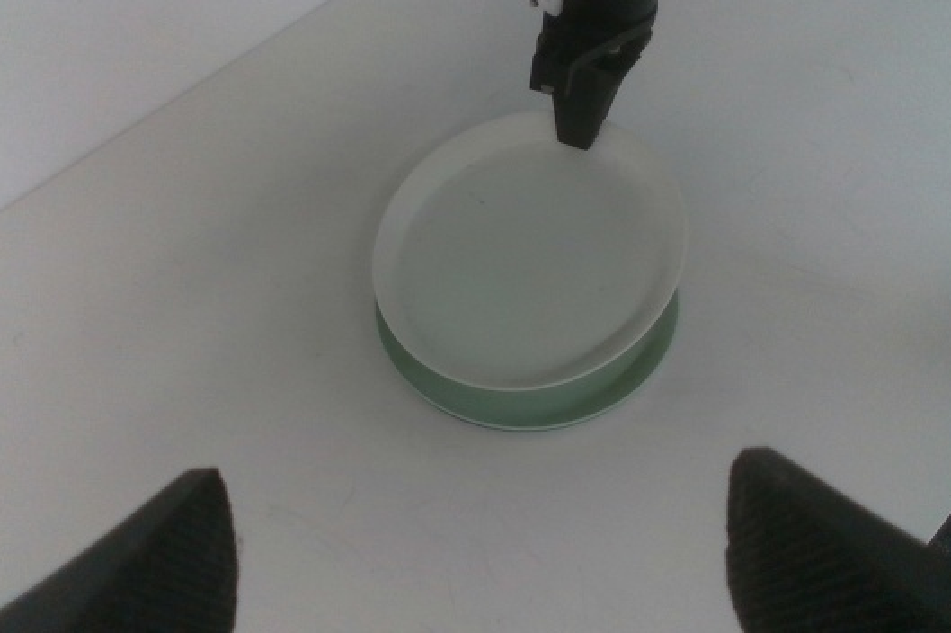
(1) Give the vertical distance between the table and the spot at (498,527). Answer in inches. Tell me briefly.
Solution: It's 0 inches up.
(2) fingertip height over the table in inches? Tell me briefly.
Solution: I'd estimate 12 inches.
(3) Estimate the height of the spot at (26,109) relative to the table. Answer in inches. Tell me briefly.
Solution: Its height is 3 inches.
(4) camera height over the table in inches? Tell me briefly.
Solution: It's 17 inches up.
